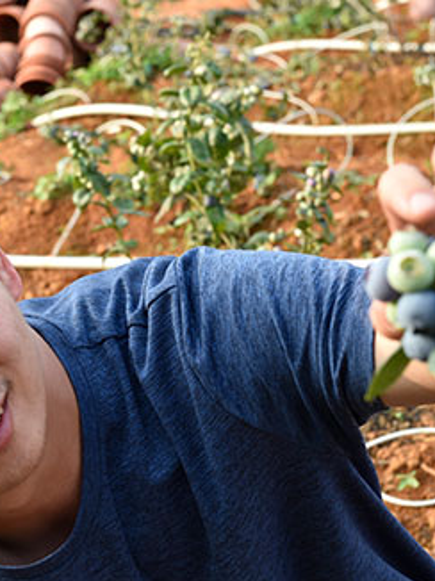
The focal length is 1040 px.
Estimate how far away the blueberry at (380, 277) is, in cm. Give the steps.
Opposite edges: (376, 258), (389, 302)
Physical size ≈ 3.1 cm
Apparent size = √((389 - 376)² + (302 - 258)²) = 46 px
Depth = focal length · physical size / apparent size = 1040 · 3.1 / 46 = 70.1 cm
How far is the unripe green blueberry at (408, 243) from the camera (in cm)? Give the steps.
Opposite edges: (387, 245), (430, 240)
Physical size ≈ 2.7 cm
Apparent size = √((430 - 387)² + (245 - 240)²) = 43 px
Depth = focal length · physical size / apparent size = 1040 · 2.7 / 43 = 65.3 cm
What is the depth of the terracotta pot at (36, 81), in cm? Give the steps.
Opposite edges: (15, 77), (63, 76)
Physical size ≈ 26.0 cm
Apparent size = √((63 - 15)² + (77 - 76)²) = 48 px
Depth = focal length · physical size / apparent size = 1040 · 26.0 / 48 = 563.3 cm
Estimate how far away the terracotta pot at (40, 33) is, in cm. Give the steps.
Opposite edges: (19, 42), (70, 42)
Physical size ≈ 28.4 cm
Apparent size = 70 - 19 = 51 px
Depth = focal length · physical size / apparent size = 1040 · 28.4 / 51 = 579.1 cm
